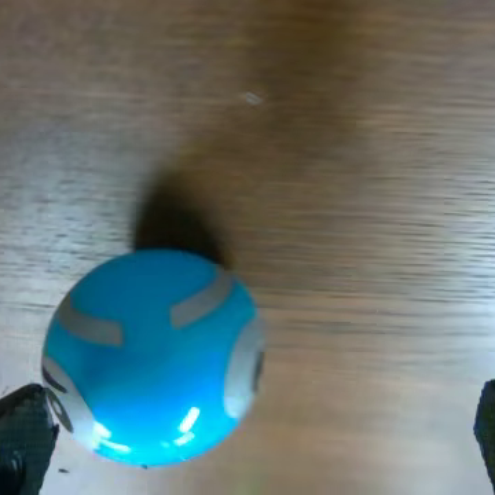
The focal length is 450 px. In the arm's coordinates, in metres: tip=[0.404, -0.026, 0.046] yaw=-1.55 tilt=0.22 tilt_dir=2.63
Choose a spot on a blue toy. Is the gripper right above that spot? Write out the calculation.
Blue toy: at (153, 349)
Spot straight below the gripper: (286, 251)
Offset right in the image ~ -0.026 m
Offset up in the image ~ 0.006 m, ignoring height (the point only appears below the landing spot because of the viewpoint)
Image right, in the arm's axes = (cos(yaw), sin(yaw)) = (cos(-1.55), sin(-1.55)) = (0.021, -1.000)
Image up, in the arm's axes = (-sin(yaw), cos(yaw)) = (1.000, 0.021)
Move = offset right * image right + offset up * image up = -0.026 * (0.021, -1.000) + 0.006 * (1.000, 0.021) = (0.005, 0.026) m
Goal = tip + move = (0.404, -0.026) + (0.005, 0.026) = (0.409, 0.000) m
Length of the move = sqrt(0.005**2 + 0.026**2) = 0.026 m
Lined up (within 0.02 m)? 0.026 >= 0.02, so no
